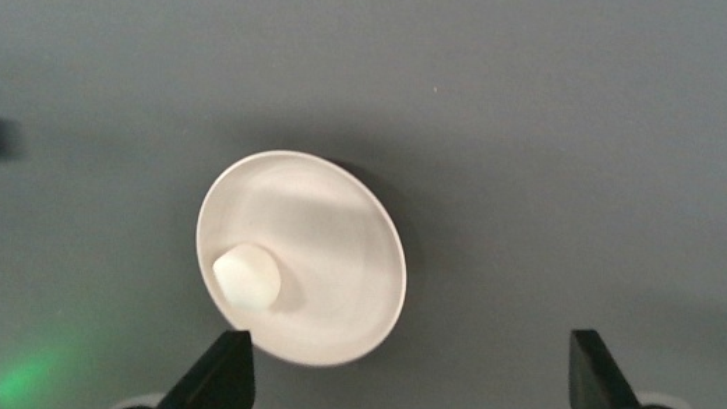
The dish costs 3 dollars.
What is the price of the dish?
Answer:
3 dollars
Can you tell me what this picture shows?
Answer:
A small off-white rounded object sits in a pale round dish on a grey surface, with two dark gripper fingers at the bottom edge.
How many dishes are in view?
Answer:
Just one
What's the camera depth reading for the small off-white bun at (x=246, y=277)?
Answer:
49.4 cm
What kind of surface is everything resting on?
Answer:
It's a plain, smooth grey surface.
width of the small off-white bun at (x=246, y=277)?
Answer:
5.7 cm
